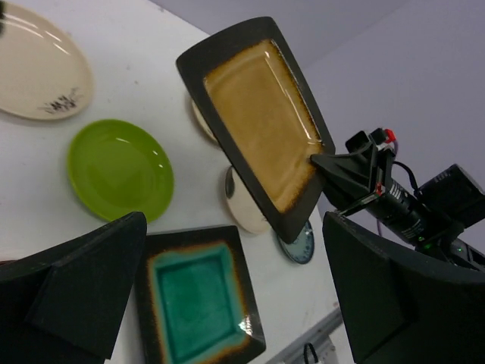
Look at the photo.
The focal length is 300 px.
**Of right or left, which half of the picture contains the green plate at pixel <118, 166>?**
left

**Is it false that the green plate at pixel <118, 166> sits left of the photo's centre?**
no

